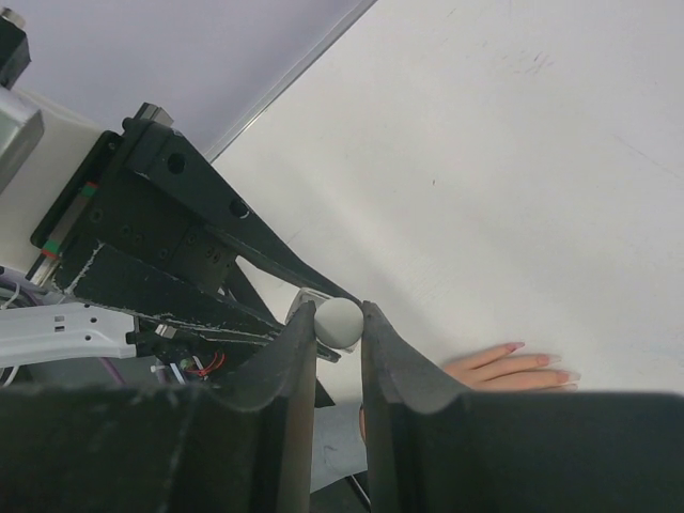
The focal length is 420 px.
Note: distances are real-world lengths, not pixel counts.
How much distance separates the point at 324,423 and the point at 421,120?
399mm

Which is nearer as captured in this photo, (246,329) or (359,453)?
(246,329)

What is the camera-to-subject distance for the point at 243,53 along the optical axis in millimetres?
658

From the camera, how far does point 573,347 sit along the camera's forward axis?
0.425 metres

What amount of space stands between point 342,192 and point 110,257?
0.443m

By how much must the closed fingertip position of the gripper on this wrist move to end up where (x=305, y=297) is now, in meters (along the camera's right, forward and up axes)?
(-0.016, 0.046, 0.001)

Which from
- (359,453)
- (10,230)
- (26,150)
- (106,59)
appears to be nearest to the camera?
(26,150)

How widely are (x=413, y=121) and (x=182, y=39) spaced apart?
0.346 metres

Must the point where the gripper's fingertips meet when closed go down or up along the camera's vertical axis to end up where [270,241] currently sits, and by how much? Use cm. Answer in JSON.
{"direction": "up", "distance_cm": 2.7}

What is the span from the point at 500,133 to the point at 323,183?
239 millimetres

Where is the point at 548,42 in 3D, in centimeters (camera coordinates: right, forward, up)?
(26.1, 52.4, 27.9)

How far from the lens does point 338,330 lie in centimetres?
12.4

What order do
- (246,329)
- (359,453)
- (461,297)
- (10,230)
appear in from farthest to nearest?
(461,297), (359,453), (246,329), (10,230)

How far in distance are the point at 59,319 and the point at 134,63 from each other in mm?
366

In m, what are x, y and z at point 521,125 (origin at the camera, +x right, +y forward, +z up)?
(0.217, 0.507, 0.167)

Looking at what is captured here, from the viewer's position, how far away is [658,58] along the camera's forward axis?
1.548 feet

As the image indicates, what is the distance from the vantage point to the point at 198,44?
60.3 cm

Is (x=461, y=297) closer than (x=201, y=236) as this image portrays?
No

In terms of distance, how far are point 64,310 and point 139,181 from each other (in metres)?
0.335

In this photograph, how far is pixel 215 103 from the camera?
2.262 ft

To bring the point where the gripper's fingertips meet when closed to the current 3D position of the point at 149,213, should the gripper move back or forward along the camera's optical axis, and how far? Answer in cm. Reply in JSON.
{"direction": "forward", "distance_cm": 1.9}

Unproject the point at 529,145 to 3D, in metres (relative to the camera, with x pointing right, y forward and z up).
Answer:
(0.223, 0.497, 0.139)

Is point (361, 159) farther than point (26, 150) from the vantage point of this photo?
Yes

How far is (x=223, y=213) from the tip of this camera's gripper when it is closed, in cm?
6.7

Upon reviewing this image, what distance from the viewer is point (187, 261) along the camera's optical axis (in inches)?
7.76

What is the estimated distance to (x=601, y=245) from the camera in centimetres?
44.1

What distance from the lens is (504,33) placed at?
0.549 metres
